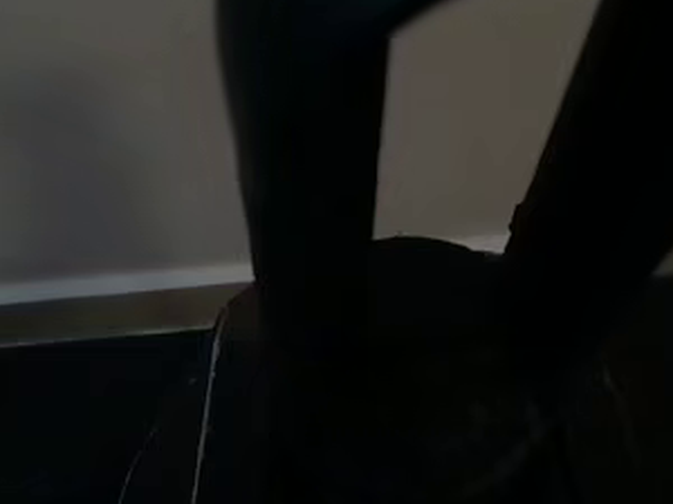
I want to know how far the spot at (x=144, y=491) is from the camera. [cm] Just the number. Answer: 6.9
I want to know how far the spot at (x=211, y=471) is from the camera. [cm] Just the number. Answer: 7.0
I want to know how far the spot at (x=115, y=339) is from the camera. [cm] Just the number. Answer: 77.6
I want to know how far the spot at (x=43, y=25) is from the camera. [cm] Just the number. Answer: 42.9
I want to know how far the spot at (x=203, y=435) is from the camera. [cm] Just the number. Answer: 7.2
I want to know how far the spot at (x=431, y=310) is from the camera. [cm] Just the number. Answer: 7.5
